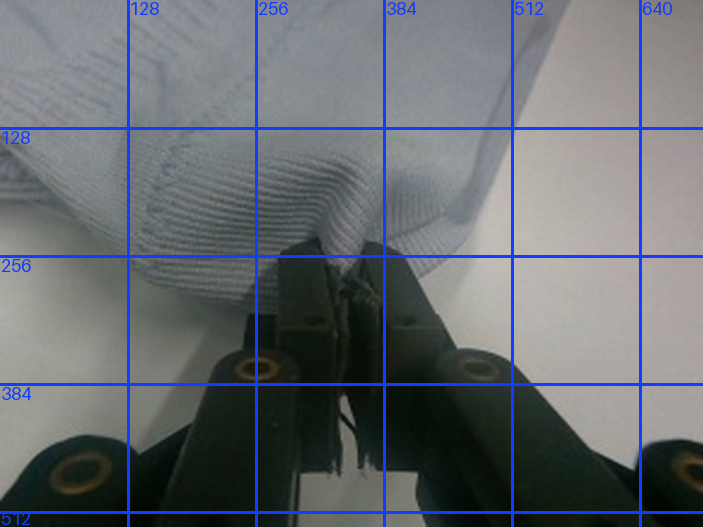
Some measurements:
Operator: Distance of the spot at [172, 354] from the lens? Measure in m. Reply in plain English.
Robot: About 0.117 m.
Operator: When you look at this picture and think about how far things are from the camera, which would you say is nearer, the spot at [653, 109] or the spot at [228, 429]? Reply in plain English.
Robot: The spot at [228, 429] is closer.
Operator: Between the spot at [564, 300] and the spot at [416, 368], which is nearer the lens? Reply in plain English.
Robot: The spot at [416, 368] is closer to the camera.
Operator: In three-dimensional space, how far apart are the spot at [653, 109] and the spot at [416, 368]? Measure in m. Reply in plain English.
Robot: It comes to 0.121 m.
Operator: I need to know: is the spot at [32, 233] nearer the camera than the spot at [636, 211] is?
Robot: yes
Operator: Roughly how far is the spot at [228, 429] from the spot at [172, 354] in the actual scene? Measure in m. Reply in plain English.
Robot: I get 0.063 m.
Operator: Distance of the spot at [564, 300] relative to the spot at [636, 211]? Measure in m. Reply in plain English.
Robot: Just about 0.033 m.
